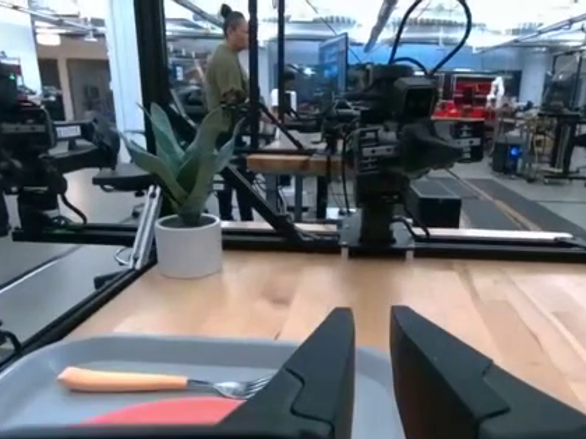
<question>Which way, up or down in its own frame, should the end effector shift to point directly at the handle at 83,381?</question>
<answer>down</answer>
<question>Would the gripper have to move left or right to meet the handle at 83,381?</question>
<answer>left</answer>
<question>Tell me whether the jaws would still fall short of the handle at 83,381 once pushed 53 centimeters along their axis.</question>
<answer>no</answer>
